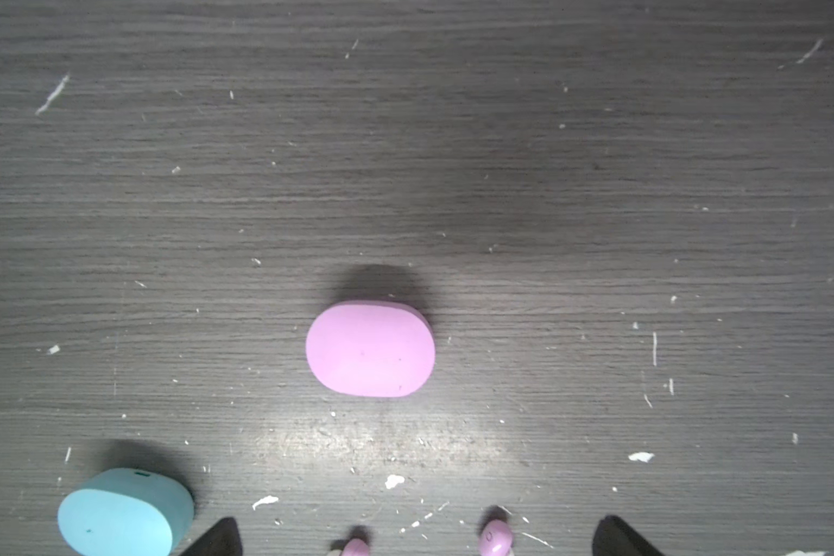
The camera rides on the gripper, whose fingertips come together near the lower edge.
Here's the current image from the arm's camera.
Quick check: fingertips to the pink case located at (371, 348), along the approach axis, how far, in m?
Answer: 0.076 meters
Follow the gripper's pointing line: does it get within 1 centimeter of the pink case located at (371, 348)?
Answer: nope
